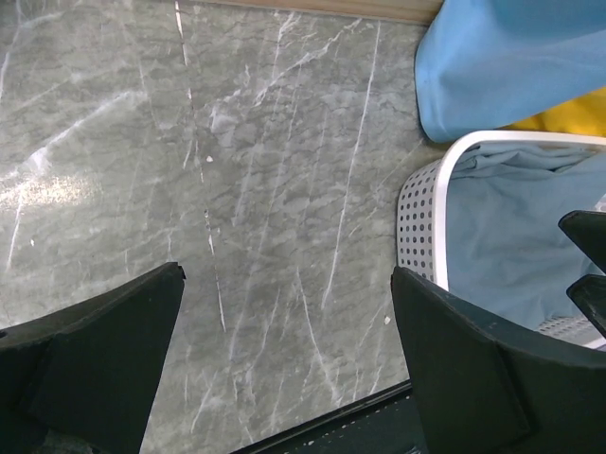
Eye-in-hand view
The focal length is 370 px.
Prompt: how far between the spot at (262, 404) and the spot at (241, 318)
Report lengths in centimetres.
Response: 8.2

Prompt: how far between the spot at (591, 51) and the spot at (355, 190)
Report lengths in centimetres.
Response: 21.5

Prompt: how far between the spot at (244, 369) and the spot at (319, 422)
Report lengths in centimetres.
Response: 9.9

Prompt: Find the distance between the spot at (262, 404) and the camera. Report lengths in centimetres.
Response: 33.4

